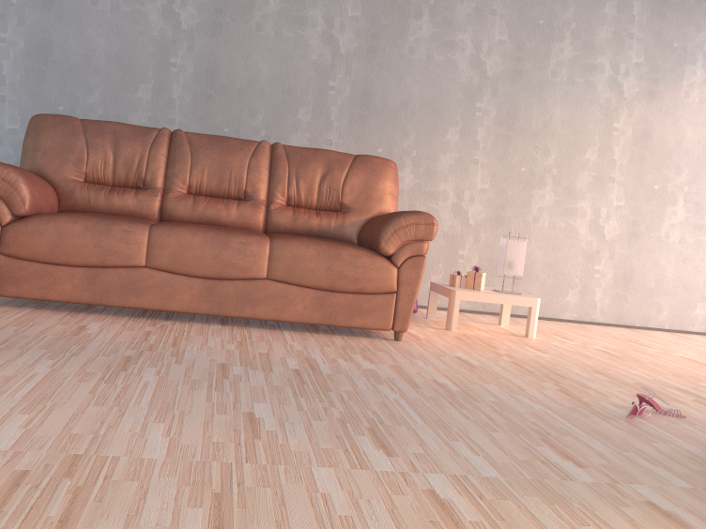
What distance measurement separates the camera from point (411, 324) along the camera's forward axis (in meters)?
4.87

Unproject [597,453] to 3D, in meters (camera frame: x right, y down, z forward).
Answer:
(0.69, 0.54, 2.33)

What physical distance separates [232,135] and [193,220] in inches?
51.3

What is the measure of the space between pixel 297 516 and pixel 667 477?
1.08m

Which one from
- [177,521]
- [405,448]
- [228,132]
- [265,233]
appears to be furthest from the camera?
[228,132]

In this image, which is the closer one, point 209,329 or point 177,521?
point 177,521

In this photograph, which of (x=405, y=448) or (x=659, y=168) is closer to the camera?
(x=405, y=448)

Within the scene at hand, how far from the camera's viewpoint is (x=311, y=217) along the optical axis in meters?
4.60

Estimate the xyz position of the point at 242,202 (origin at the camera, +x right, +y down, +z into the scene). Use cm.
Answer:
(-60, -34, 460)

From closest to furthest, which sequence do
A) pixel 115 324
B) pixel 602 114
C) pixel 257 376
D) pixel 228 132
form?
pixel 257 376 < pixel 115 324 < pixel 228 132 < pixel 602 114

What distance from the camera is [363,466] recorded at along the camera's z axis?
1.97 metres

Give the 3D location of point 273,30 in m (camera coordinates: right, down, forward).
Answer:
(-0.53, -1.57, 5.62)

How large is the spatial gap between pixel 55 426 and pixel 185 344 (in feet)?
4.39

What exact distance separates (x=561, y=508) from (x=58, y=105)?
4607 millimetres

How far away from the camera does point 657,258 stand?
6.16 metres

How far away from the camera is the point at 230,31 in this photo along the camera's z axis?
558 centimetres

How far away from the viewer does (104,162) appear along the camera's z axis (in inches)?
178

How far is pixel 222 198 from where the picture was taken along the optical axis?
4.66 m

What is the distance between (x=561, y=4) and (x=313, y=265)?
10.3 feet

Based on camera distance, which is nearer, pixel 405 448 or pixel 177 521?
pixel 177 521

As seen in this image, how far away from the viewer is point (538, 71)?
19.4ft

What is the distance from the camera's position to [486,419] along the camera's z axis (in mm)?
2605

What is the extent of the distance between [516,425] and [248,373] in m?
0.95
